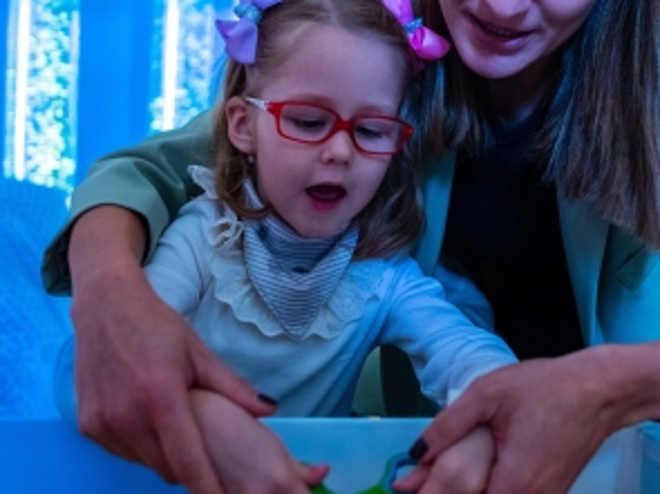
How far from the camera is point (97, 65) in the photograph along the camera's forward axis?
2.62m

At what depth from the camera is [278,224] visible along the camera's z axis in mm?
1093

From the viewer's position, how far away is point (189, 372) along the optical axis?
0.70 metres

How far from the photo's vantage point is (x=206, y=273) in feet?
3.55

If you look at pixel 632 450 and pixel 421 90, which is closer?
pixel 632 450

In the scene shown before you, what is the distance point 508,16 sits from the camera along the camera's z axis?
0.96m

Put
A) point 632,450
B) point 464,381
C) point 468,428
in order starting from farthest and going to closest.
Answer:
point 464,381 → point 632,450 → point 468,428

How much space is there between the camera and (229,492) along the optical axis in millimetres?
667

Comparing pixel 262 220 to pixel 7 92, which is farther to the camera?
pixel 7 92

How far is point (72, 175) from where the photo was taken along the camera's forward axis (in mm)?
2564

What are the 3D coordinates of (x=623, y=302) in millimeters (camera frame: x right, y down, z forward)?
(275, 52, 1059)

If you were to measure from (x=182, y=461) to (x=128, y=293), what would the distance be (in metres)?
0.16

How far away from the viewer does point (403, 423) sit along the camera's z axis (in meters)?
0.82

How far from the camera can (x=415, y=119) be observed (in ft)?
3.62

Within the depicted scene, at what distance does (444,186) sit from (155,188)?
285mm

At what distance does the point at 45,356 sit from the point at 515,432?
47.9 inches

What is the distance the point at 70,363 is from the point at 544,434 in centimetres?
53

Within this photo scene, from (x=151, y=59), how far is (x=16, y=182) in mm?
858

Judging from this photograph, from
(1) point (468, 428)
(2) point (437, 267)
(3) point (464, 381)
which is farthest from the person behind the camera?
(2) point (437, 267)

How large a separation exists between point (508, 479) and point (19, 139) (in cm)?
204

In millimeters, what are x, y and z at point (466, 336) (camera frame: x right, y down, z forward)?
(123, 80, 1016)

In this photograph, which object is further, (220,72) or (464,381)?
(220,72)

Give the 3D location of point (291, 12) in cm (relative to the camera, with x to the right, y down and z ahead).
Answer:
(-4, -24, 113)
